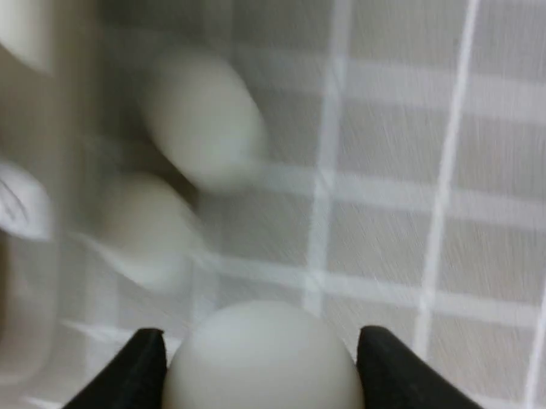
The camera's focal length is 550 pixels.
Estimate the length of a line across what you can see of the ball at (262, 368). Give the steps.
True span ≈ 3.5 cm
Edges: (169, 368), (355, 368)
Span in the image = 355 - 169 = 186 px
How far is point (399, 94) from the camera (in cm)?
22.2
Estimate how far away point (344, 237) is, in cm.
23.9
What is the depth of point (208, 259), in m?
0.25
